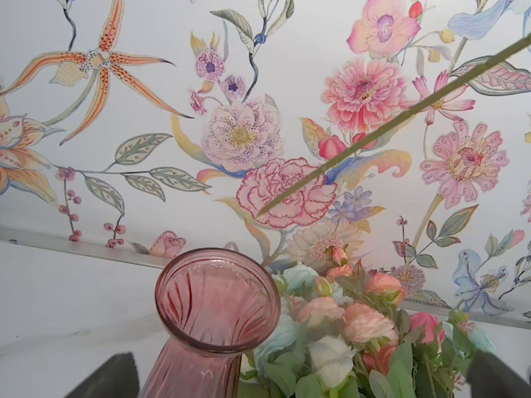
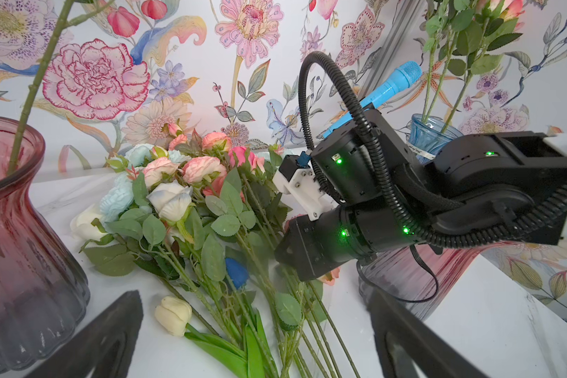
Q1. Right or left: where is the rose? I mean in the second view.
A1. left

